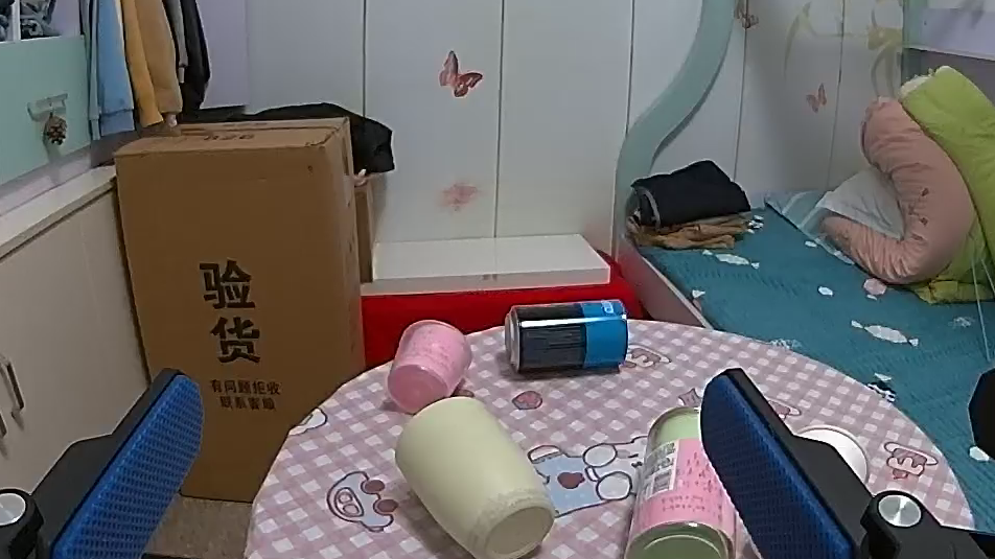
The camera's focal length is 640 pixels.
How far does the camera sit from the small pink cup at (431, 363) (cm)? 53.1 cm
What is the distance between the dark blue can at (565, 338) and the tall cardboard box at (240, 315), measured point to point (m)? 0.809 m
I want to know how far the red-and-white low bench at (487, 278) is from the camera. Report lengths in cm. 165.0 cm
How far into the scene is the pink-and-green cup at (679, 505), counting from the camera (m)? 0.324 m
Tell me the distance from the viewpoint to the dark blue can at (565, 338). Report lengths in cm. 57.9 cm
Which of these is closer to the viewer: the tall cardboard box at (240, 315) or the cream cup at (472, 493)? The cream cup
